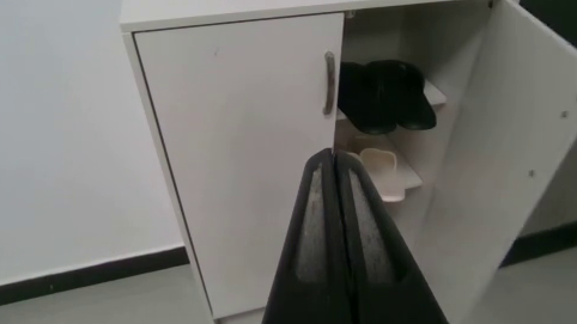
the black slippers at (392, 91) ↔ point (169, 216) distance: 0.604 m
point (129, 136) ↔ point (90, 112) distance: 0.084 m
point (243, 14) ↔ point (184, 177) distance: 0.232 m
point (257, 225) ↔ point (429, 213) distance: 0.390 m
